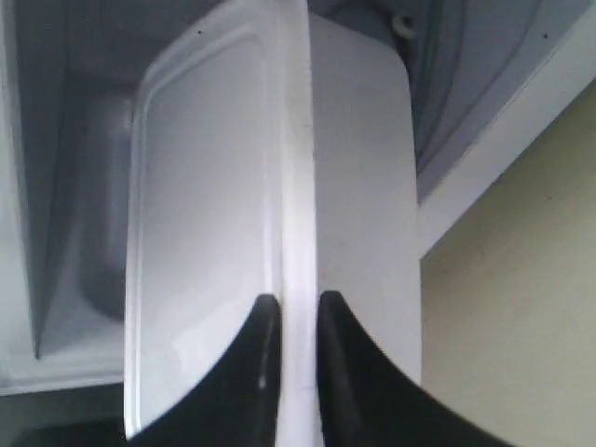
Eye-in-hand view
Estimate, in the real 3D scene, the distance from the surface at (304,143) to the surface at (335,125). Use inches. 1.9
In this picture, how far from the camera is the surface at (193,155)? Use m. 0.176
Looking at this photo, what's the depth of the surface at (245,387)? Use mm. 74
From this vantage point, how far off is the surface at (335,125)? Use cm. 17.3
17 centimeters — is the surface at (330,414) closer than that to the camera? Yep.
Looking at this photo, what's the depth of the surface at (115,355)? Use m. 0.281
